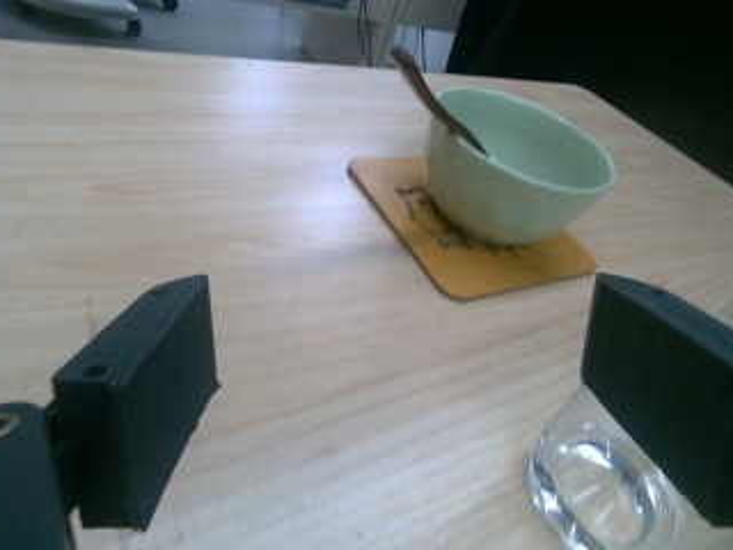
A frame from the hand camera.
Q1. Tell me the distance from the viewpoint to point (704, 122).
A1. 45.9 inches, roughly.

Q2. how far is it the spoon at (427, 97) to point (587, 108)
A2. Close to 18.6 inches.

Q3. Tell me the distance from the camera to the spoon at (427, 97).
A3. Roughly 9.4 inches from the viewpoint.

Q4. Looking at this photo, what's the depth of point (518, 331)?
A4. Estimated at 11.0 inches.

